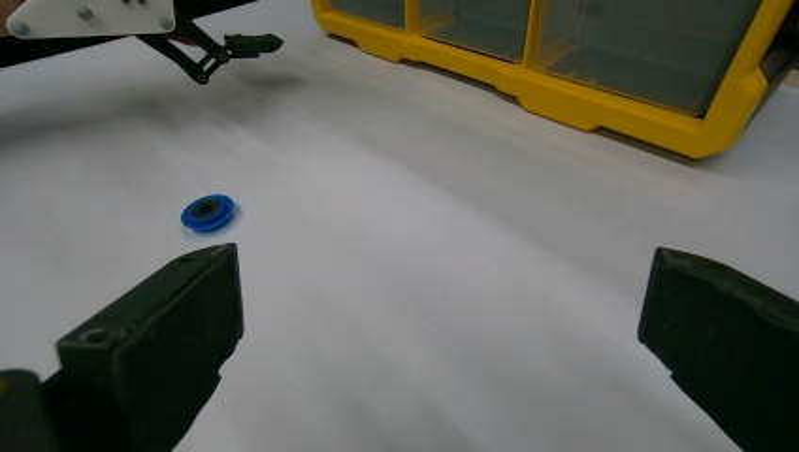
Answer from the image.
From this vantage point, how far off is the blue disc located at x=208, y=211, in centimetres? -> approx. 23.5 cm
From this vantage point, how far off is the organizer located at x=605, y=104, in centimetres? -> approx. 25.7 cm
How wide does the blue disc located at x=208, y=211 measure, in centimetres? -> approx. 3.0 cm
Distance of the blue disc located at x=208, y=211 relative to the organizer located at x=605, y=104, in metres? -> approx. 0.251 m
